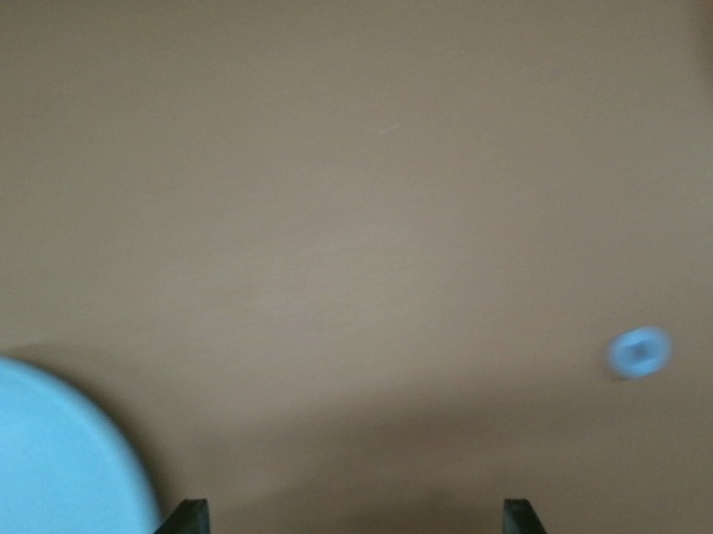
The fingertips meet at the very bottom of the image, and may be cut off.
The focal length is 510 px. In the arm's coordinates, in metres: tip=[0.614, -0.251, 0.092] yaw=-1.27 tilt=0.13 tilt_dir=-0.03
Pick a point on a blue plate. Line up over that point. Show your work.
Blue plate: at (62, 496)
Where the gripper would land: (362, 444)
Offset right in the picture: about -0.151 m
Offset up in the picture: about -0.020 m
Picture right, in the arm's axes = (cos(yaw), sin(yaw)) = (cos(-1.27), sin(-1.27)) = (0.296, -0.955)
Picture up, in the arm's axes = (-sin(yaw), cos(yaw)) = (0.955, 0.296)
Move = offset right * picture right + offset up * picture up = -0.151 * (0.296, -0.955) + (-0.020) * (0.955, 0.296) = (-0.064, 0.138) m
Target = tip + move = (0.614, -0.251) + (-0.064, 0.138) = (0.550, -0.113) m
Length of the move = sqrt((-0.064)^2 + 0.138^2) = 0.152 m
Already lined up (within 0.02 m)? 0.152 >= 0.02, so no
